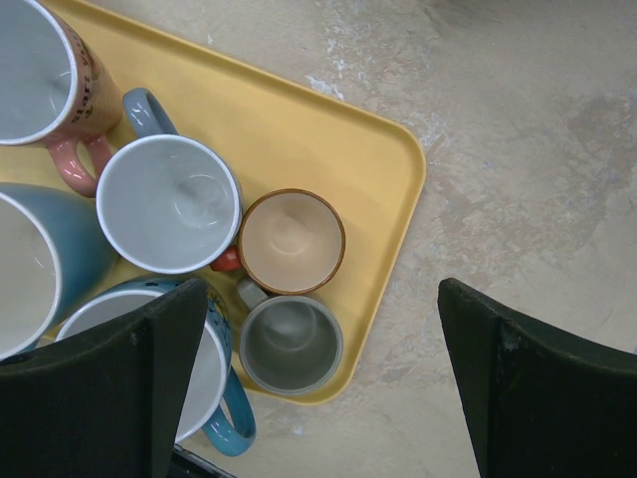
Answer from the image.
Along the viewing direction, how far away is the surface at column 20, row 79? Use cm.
22.2 centimeters
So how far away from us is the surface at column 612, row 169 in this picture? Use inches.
12.4 inches
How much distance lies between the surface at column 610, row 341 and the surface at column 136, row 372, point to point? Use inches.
15.3 inches
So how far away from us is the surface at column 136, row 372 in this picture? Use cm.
9.5 centimeters
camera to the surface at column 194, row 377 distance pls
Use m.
0.215 meters
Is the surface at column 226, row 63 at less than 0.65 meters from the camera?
yes
